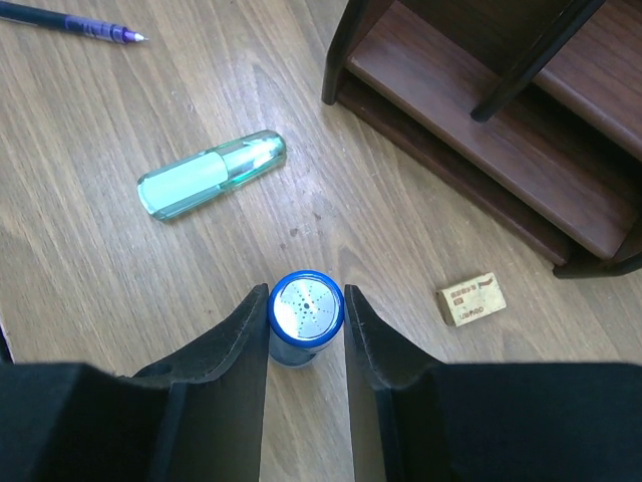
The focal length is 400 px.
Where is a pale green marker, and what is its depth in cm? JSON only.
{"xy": [184, 185], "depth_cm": 21.4}
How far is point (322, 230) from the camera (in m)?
0.231
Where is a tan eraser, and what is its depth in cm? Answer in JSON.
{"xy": [466, 301], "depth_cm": 21.9}
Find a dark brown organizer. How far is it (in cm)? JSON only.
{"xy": [536, 166], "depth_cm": 20.1}
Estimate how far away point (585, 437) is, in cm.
3.0
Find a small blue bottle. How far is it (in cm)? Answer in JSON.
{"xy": [306, 300], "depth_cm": 13.3}
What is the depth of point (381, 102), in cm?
23.1
